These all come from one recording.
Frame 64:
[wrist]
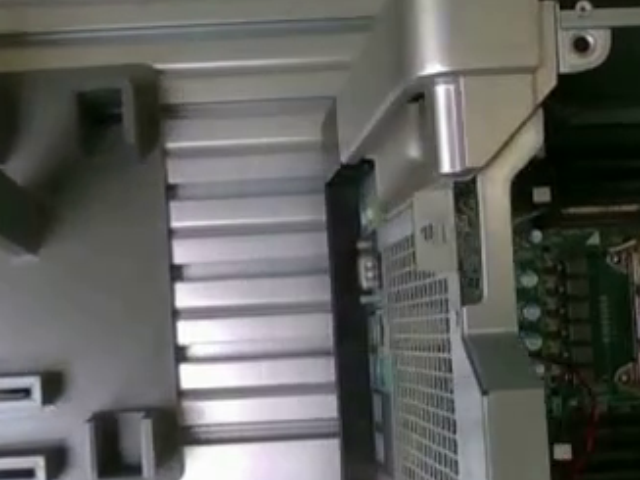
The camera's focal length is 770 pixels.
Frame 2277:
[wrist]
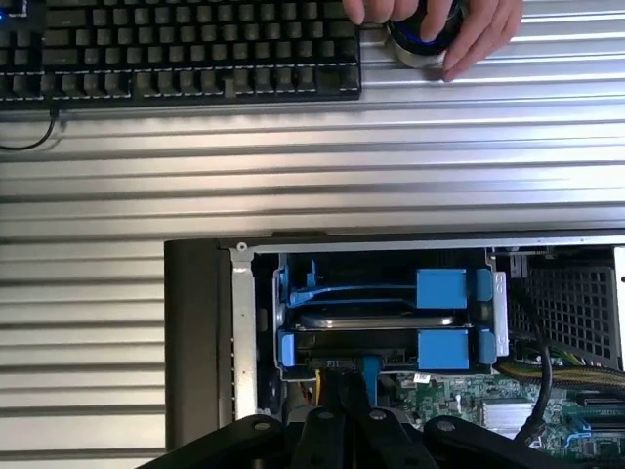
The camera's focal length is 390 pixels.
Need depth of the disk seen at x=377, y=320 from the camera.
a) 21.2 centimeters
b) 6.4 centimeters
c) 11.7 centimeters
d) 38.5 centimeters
a
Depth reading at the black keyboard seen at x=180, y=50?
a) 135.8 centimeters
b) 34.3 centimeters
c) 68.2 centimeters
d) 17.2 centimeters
b
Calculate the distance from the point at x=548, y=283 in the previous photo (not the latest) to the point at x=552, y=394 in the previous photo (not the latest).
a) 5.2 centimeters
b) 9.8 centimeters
a
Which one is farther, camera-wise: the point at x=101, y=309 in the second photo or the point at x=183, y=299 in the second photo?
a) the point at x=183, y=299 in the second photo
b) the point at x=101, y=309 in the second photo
b
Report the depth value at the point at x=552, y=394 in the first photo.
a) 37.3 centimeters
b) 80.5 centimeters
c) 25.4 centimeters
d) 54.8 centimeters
a
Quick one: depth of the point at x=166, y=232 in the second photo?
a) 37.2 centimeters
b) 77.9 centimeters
a
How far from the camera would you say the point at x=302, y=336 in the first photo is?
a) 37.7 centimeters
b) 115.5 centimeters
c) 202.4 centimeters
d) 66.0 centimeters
a
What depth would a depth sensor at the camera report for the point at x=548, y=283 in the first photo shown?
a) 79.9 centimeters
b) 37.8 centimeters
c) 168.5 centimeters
b
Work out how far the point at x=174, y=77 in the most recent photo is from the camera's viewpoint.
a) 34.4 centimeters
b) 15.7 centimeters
a
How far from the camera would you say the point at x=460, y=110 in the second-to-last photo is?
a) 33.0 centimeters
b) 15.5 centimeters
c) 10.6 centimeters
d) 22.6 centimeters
d
